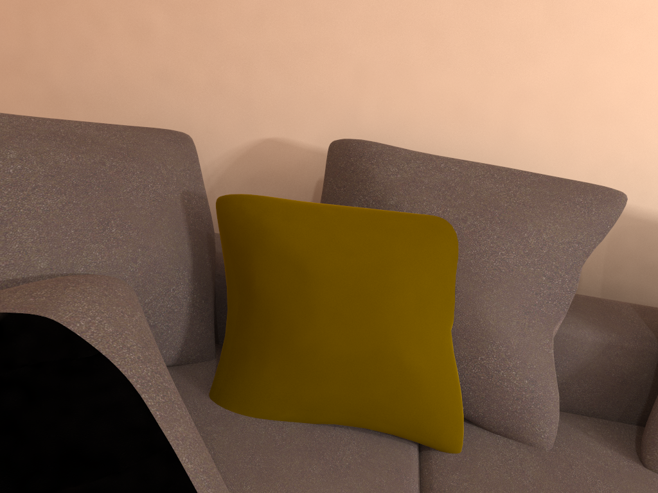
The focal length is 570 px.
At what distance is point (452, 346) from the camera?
1250mm

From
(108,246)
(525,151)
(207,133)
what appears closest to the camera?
(108,246)

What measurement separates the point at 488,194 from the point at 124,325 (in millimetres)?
874

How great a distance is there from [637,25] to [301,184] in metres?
1.05

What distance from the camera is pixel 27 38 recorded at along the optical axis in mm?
1800

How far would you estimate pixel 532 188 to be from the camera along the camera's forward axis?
1.39 metres

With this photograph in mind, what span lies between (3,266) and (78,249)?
0.13m

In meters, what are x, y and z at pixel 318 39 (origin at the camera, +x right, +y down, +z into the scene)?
(-0.03, -0.61, 1.68)

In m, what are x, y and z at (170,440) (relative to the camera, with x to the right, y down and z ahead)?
(-0.24, 0.30, 0.87)

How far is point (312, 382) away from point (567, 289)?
63 centimetres

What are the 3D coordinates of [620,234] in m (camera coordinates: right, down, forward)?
(0.89, -0.04, 1.75)

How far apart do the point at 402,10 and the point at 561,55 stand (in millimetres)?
465

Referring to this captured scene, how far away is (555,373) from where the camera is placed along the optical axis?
1.29 meters

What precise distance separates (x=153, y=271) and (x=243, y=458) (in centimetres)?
44

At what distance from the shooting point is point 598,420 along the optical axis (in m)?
1.41

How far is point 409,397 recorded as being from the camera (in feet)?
3.85

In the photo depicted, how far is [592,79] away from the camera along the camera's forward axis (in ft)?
5.30

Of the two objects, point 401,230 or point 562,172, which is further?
point 562,172

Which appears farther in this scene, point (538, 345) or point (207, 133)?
point (207, 133)

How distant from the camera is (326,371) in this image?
1.16m

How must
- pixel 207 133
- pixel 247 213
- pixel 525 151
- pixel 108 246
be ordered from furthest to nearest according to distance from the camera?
pixel 207 133, pixel 525 151, pixel 247 213, pixel 108 246

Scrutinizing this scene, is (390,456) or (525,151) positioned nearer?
(390,456)

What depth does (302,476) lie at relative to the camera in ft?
3.44
